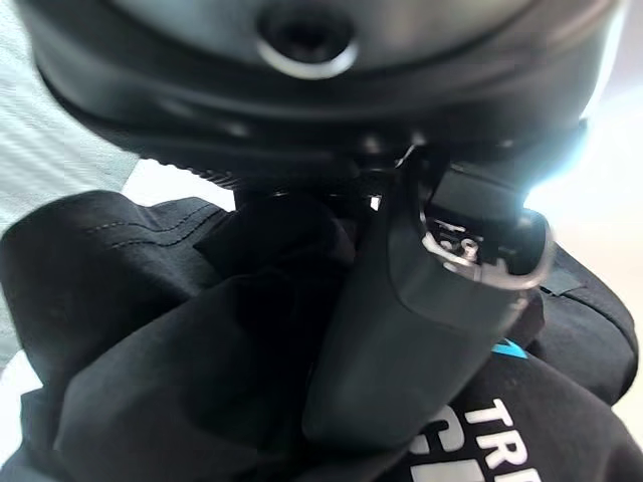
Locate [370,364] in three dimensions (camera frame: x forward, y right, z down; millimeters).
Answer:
(74, 8, 27)

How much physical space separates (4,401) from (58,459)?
0.150m

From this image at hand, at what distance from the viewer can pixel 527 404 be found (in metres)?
0.136

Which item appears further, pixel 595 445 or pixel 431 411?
pixel 595 445

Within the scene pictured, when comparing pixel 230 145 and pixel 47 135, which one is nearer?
pixel 230 145

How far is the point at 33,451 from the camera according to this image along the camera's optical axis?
14.7cm

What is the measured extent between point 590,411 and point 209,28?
208mm

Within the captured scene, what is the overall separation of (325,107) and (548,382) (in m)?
0.170

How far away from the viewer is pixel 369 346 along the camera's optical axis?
7.2 cm

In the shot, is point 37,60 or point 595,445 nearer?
point 37,60

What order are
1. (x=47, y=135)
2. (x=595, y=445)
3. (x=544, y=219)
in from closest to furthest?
(x=544, y=219)
(x=595, y=445)
(x=47, y=135)

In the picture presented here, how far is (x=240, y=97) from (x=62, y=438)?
148 millimetres

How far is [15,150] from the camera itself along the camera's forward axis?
24.93 inches

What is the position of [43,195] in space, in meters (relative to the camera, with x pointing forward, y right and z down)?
(0.657, -0.633, -0.124)

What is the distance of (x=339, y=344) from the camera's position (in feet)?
0.254

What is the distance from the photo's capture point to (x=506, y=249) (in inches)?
2.57

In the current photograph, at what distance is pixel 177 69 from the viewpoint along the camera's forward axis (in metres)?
0.049

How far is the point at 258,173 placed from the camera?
0.071 metres

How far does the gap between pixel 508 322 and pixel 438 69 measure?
0.165 feet

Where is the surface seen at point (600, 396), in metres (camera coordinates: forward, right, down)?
(0.208, 0.181, 0.098)

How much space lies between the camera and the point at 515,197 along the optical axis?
2.59 inches

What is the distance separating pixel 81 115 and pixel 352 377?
0.080 metres

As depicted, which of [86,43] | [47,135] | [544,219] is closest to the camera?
[86,43]
